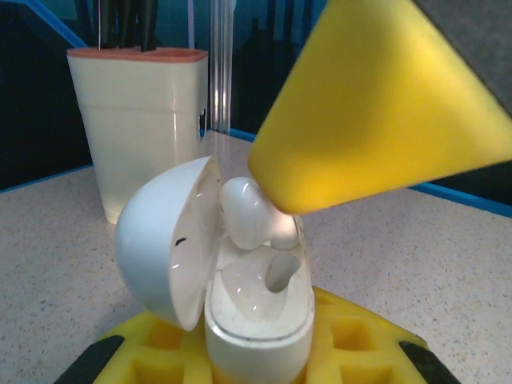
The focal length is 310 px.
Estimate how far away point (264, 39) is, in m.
0.689
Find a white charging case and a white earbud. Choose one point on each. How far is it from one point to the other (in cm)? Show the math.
White charging case: pixel (258, 328), depth ≈ 5.0 cm
White earbud: pixel (250, 210), depth ≈ 6.8 cm
Gap across the image ≈ 1.8 cm
Depth gap = 6.8 - 5.0 = 1.8 cm
Straight-line distance = √(gap across the image² + depth gap²) = √(1.8² + 1.8²) = 2.5 cm
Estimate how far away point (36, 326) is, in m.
0.258
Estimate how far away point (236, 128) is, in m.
0.826
